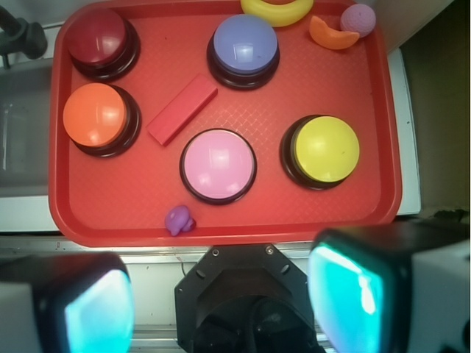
Q: Does the pink button stretch wider than 2 inches?
A: Yes B: No
A: A
Q: Can you tell how far the pink button is from the camera?
A: 20.8 inches B: 10.0 inches C: 29.9 inches D: 14.4 inches
A: B
